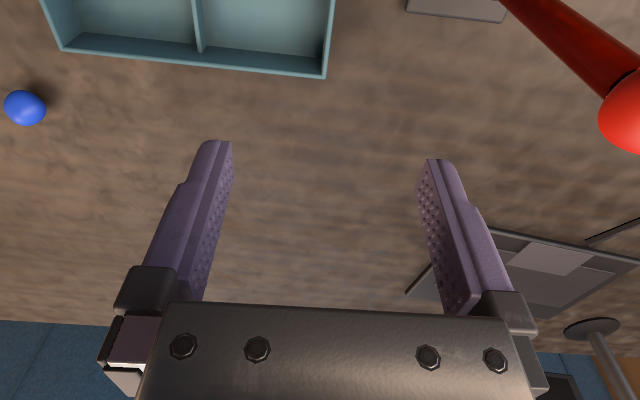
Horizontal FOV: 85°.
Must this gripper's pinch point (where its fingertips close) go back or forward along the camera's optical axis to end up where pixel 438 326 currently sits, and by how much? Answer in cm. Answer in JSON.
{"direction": "back", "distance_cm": 6.0}

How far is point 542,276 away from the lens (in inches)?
26.09

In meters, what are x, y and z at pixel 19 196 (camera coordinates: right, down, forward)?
(-0.477, -0.006, 0.558)

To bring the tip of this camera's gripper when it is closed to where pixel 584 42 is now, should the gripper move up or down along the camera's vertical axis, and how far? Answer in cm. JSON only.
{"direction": "up", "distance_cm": 6.3}

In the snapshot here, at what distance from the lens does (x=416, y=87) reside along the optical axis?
41.4 cm

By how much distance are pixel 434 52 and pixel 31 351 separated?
3.014 meters

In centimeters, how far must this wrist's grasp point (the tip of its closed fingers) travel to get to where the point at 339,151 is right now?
35.9

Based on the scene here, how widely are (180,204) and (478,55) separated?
39.3cm

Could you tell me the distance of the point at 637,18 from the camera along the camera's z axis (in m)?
0.357

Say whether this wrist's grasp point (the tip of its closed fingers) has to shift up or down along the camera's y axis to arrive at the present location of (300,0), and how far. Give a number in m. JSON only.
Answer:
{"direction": "up", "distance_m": 0.181}

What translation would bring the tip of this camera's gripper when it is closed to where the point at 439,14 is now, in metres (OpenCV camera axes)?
(0.114, -0.169, 0.214)

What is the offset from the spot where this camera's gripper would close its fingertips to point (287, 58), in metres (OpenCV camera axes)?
(-0.037, -0.138, 0.242)

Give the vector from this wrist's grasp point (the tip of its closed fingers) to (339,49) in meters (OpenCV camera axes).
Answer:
(0.018, -0.152, 0.254)

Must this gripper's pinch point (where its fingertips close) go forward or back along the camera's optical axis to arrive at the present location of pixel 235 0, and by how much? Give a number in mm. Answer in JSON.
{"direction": "forward", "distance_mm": 212}

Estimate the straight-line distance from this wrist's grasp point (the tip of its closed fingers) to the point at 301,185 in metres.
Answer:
0.403

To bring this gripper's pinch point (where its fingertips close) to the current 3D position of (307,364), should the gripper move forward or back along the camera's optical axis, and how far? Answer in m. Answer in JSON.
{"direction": "back", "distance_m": 0.068}

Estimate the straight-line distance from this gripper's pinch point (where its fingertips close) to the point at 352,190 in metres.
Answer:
0.410

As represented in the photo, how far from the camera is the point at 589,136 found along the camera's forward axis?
46.0 cm

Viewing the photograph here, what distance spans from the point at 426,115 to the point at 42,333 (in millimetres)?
2983

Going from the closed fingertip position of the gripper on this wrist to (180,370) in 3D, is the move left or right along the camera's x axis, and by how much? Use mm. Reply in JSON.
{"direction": "left", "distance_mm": 27}
